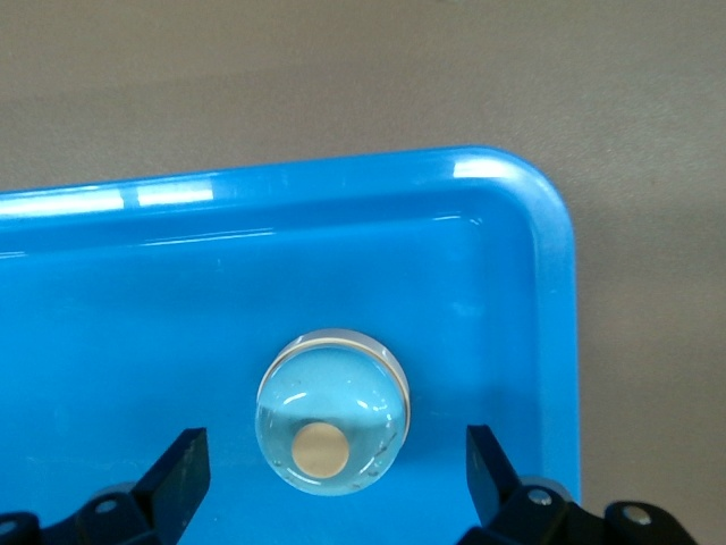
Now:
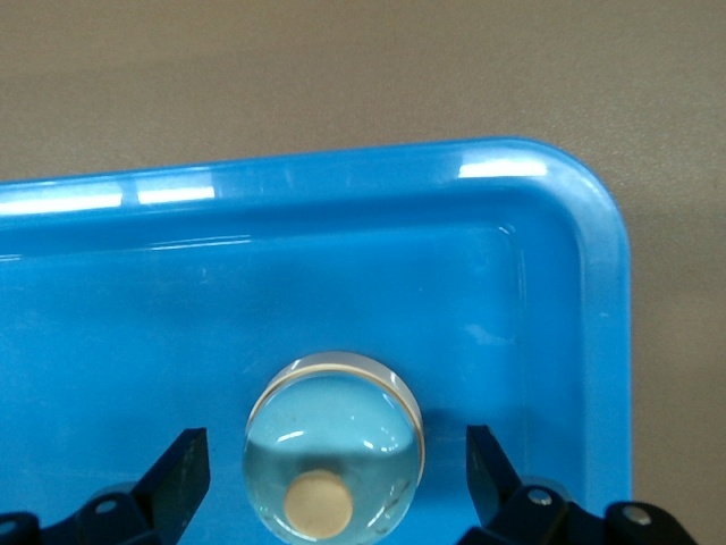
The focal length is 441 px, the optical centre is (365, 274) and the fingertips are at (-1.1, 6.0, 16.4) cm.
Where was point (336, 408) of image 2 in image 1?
[335, 374]
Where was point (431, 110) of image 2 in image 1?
[412, 120]
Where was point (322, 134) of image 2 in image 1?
[319, 142]
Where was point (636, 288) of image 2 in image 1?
[588, 271]
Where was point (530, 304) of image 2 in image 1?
[497, 286]
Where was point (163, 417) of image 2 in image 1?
[174, 399]
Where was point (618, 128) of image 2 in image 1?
[571, 135]
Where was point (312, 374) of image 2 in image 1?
[314, 346]
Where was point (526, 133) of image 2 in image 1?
[494, 139]
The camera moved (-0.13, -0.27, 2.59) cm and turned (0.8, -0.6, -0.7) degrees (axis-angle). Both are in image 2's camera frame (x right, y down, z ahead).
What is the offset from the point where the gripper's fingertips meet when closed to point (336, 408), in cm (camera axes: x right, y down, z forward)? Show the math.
Match in image 1: (335, 374)
Lens distortion: small
Without the rotation = (335, 374) rotated by (-0.8, 0.6, 0.7) degrees = (338, 380)
Disparity in y = 380 - 408 = -28 px
Pixels from centre = 380 - 274 = 106 px
Depth = (focal length · move down - pixels from centre · move ahead) / disparity = (441 · (-0.27) - 106 · 2.59) / (-28) = (-119.07 - 274.54) / (-28) = -393.61 / (-28) = 14.1 cm
Right of the camera = (x - centre x) · depth / focal length = (336 - 365) · 14.1 / 441 = -0.9 cm
Down from the camera = (y - centre y) · depth / focal length = (408 - 274) · 14.1 / 441 = 4.3 cm
From the fingertips = (right, down, depth) - fingertips = (-0.9, 4.3, 14.1) - (-1.1, 6.0, 16.4) = (0.2, -1.7, -2.3) cm
Between the fingers? no
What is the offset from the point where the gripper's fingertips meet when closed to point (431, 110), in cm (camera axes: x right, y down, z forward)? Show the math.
Match in image 1: (412, 120)
Lens distortion: small
Without the rotation = (412, 120) rotated by (-0.8, 0.6, 0.7) degrees = (418, 127)
Disparity in y = 127 - 110 = 17 px
Pixels from centre = 127 - 274 = -147 px
Depth = (focal length · move down - pixels from centre · move ahead) / disparity = (441 · (-0.27) - (-147) · 2.59) / 17 = (-119.07 - (-380.73)) / 17 = 261.66 / 17 = 15.4 cm
Right of the camera = (x - centre x) · depth / focal length = (431 - 365) · 15.4 / 441 = 2.3 cm
Down from the camera = (y - centre y) · depth / focal length = (110 - 274) · 15.4 / 441 = -5.7 cm
From the fingertips = (right, down, depth) - fingertips = (2.3, -5.7, 15.4) - (-1.1, 6.0, 16.4) = (3.4, -11.7, -1.0) cm
Between the fingers? no
